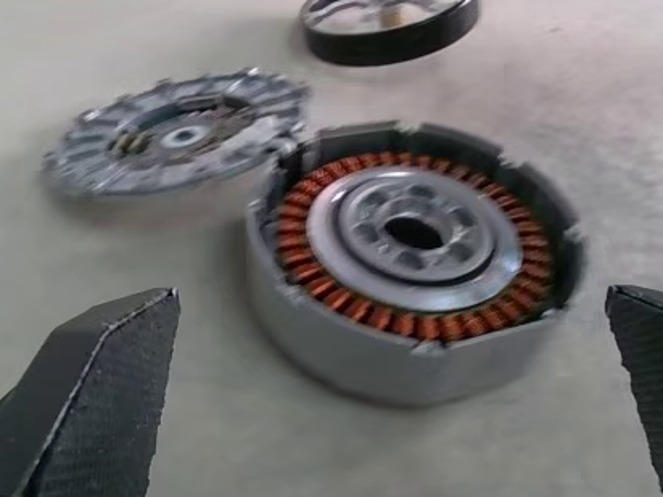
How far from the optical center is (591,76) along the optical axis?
10.24 inches

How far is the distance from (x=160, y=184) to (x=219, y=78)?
0.236 feet

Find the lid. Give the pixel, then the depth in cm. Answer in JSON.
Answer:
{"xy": [176, 140], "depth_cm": 18.7}

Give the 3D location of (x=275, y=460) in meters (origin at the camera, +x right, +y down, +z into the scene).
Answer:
(-0.011, 0.042, 0.125)

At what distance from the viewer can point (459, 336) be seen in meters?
0.130

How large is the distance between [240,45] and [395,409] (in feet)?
0.577

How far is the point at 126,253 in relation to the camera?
6.52 inches

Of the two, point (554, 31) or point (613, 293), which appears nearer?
point (613, 293)

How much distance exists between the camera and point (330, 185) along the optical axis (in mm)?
159

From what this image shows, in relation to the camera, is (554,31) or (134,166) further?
(554,31)

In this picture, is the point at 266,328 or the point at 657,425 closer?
the point at 657,425

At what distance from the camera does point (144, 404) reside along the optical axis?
0.287 feet

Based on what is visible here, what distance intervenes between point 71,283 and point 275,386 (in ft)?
0.196

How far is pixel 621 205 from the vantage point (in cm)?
20.0

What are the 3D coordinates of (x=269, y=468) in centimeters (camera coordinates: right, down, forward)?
(-1.2, 4.3, 12.4)

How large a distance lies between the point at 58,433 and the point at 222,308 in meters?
0.093

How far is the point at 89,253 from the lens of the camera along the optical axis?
0.541 feet

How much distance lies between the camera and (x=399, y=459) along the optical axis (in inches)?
5.05
